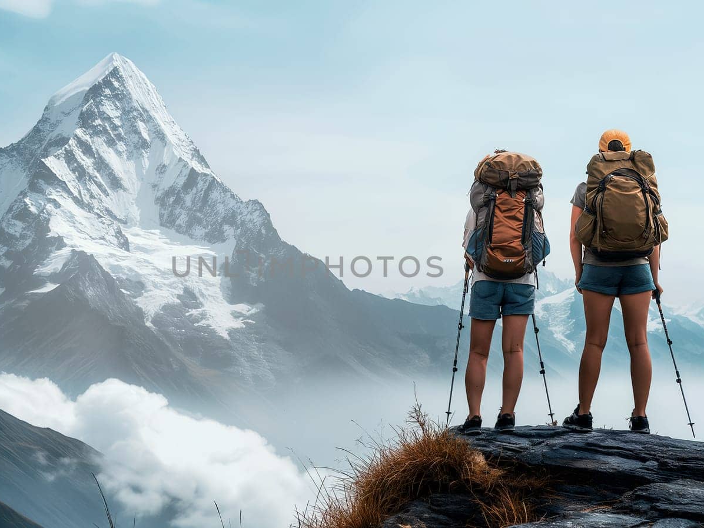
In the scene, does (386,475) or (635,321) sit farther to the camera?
(635,321)

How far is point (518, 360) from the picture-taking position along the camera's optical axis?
7.72 m

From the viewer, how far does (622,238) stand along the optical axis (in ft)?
25.4

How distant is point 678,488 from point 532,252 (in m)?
2.77

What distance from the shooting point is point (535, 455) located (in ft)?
22.8

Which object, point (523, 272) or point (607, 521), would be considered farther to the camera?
point (523, 272)

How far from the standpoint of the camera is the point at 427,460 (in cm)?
683

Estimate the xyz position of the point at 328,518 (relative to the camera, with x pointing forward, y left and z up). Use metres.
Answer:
(6.78, 0.23, -2.53)

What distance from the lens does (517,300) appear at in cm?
777

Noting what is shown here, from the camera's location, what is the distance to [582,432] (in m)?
7.88

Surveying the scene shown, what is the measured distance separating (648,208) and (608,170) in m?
0.61

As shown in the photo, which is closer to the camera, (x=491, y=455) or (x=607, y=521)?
(x=607, y=521)

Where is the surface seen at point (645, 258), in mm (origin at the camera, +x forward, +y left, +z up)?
(7975, -3318, 60)

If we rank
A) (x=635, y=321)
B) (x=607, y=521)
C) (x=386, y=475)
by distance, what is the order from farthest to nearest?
(x=635, y=321) > (x=386, y=475) > (x=607, y=521)

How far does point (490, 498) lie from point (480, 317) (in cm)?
202

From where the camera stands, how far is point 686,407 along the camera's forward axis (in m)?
7.36

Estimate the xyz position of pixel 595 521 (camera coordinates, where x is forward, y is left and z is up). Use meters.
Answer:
(5.72, -1.99, -2.11)

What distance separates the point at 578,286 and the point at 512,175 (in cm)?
170

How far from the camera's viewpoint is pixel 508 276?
7.76 metres

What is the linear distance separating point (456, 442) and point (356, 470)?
3.62 feet

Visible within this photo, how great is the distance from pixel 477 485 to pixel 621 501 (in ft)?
4.15

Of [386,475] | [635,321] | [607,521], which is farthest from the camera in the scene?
[635,321]

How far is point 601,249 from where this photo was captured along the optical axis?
784 cm
